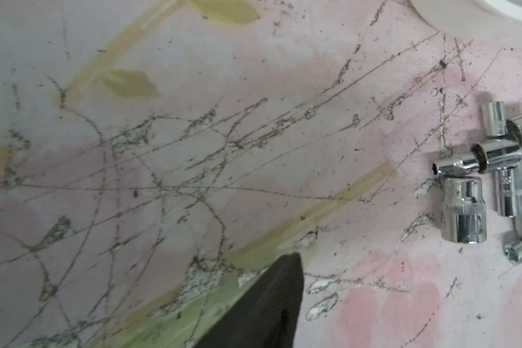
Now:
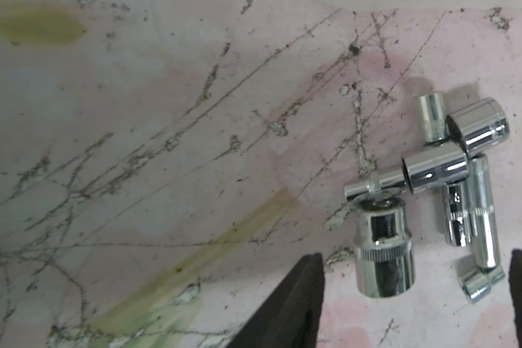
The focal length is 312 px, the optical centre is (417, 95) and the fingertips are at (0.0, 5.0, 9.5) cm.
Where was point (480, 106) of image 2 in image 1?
out of view
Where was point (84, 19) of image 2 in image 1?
[259, 9]
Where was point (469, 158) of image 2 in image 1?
[521, 150]
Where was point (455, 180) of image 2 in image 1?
[509, 166]
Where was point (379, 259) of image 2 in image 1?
[461, 213]
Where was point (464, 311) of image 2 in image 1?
[506, 276]
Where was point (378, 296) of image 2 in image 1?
[456, 243]
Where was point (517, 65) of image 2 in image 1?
out of view
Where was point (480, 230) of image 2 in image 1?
out of view
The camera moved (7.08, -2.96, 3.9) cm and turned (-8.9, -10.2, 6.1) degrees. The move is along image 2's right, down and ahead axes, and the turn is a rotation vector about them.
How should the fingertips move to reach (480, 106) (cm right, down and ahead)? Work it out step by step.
Same point in image 1: out of view, so can't triangulate
Estimated depth: about 13.1 cm
Right of the camera = (x - centre x) * depth / focal length = (480 - 417) * 13.1 / 312 = 2.6 cm
Down from the camera = (y - centre y) * depth / focal length = (106 - 95) * 13.1 / 312 = 0.5 cm
From the fingertips = (right, down, depth) - fingertips = (2.6, 0.5, 13.1) - (0.0, 5.0, 9.5) = (2.6, -4.5, 3.6) cm
If I closed now, would that point be between the fingertips? no
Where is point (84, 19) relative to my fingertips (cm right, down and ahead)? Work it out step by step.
Same point in image 1: (259, 9)
Lens distortion: small
Corrected for the turn = (259, 9) rotated by (8.9, 10.2, -6.1) degrees = (307, -23)
Shift in x = 307 - 84 = 223 px
Pixels from centre = 307 - 417 = -110 px
Depth = (focal length * move right - pixels from centre * move ahead) / shift = (312 * 7.08 - (-110) * 3.9) / 223 = (2208.96 - (-429)) / 223 = 2637.96 / 223 = 11.8 cm
Right of the camera: about -12.7 cm
Down from the camera: about -2.7 cm
From the fingertips = (right, down, depth) - fingertips = (-12.7, -2.7, 11.8) - (0.0, 5.0, 9.5) = (-12.7, -7.7, 2.3) cm
If I closed now, would that point be between the fingertips? no
